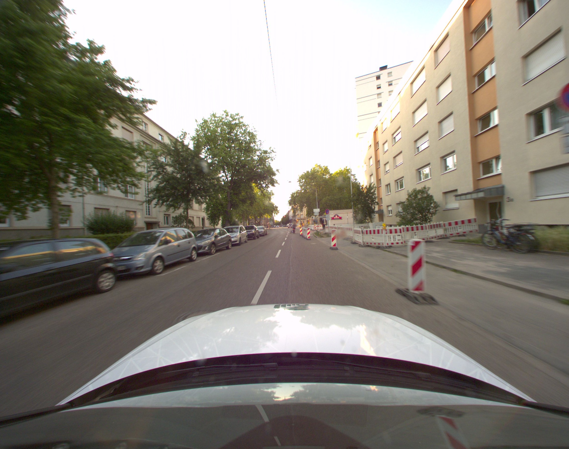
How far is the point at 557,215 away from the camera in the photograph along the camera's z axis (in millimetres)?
9196

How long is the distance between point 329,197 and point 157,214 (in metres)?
39.7

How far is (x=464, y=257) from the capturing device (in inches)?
292

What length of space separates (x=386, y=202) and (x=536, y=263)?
939 inches

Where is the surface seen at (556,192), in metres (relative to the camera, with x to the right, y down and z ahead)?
(11.70, -1.33, 9.31)

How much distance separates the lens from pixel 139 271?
22.2 ft

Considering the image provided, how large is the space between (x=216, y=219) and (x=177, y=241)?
2368cm

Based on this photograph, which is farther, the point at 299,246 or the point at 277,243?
the point at 277,243

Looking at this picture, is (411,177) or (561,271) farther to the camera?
(411,177)

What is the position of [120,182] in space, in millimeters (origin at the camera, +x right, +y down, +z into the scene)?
(-8223, -1970, 10434)

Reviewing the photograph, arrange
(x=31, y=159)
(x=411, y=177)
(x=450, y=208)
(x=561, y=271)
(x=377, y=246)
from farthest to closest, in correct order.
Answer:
(x=411, y=177) → (x=450, y=208) → (x=377, y=246) → (x=31, y=159) → (x=561, y=271)

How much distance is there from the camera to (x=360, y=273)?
6373 millimetres

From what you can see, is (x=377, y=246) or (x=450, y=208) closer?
(x=377, y=246)

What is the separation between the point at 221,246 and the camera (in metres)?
13.3

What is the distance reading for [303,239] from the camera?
21.3m

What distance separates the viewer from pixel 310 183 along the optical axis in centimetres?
5658

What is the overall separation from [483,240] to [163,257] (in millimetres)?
12671

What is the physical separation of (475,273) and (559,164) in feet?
28.3

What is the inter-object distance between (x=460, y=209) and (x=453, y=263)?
11.0m

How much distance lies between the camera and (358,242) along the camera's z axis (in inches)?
559

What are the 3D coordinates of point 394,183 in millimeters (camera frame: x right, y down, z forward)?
(12771, -4665, 25570)

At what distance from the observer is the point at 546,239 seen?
24.1ft

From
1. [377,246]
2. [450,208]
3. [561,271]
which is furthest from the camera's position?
[450,208]
